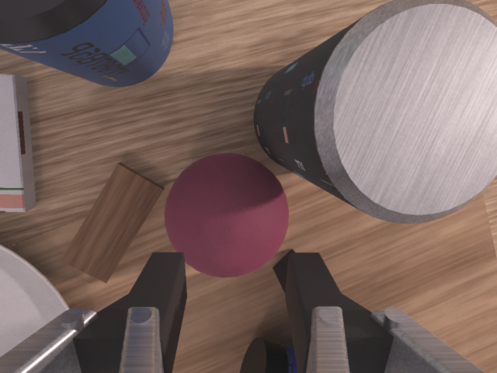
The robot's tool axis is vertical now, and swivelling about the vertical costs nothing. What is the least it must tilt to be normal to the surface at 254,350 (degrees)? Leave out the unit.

90

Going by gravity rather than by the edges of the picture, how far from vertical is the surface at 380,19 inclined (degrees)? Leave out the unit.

46

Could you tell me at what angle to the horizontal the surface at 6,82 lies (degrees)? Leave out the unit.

0

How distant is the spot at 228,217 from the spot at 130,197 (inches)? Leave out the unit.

3

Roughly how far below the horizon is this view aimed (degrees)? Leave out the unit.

77

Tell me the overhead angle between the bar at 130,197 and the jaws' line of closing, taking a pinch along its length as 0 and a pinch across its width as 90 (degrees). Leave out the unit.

58

